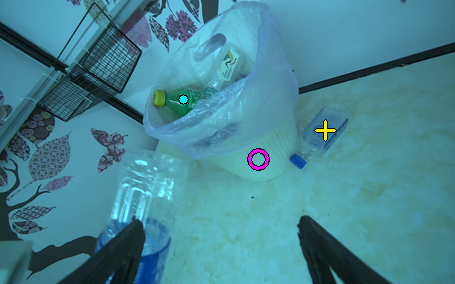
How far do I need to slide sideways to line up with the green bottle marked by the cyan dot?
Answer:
7.6 cm to the left
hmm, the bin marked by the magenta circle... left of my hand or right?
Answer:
Right
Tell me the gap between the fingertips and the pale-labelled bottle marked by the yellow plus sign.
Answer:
About 34.6 cm
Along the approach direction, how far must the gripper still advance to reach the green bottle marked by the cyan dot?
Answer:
About 27.5 cm
